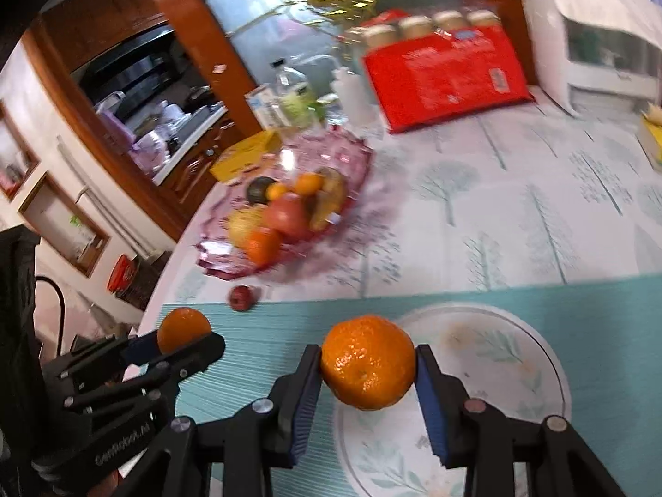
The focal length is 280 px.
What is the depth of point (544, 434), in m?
0.060
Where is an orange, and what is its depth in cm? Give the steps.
Pixel: (367, 359)
Opposite edges: (321, 362), (415, 362)
Span in pixels = 415 − 321 = 94 px
True span ≈ 3.7 cm
Distance from the camera = focal length × true span / span in pixels = 280 × 3.7 / 94 = 11.0 cm
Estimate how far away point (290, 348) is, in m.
0.290
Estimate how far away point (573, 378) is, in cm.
17.9
